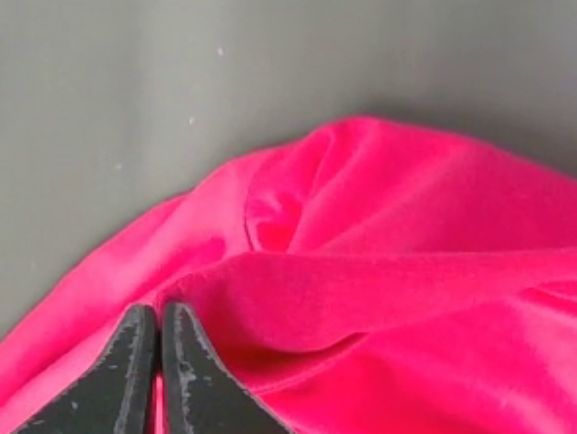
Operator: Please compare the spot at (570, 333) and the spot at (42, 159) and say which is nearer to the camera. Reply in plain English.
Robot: The spot at (570, 333) is closer.
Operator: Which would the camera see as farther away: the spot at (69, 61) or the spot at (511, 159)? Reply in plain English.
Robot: My answer is the spot at (69, 61).
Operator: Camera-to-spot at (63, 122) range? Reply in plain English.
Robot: The depth is 11.8 inches.
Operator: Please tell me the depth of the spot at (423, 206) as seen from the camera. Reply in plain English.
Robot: It's about 9.0 inches away.
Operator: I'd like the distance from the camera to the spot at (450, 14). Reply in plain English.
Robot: I'd say 9.3 inches.
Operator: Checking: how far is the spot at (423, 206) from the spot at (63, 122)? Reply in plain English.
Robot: 6.0 inches or so.
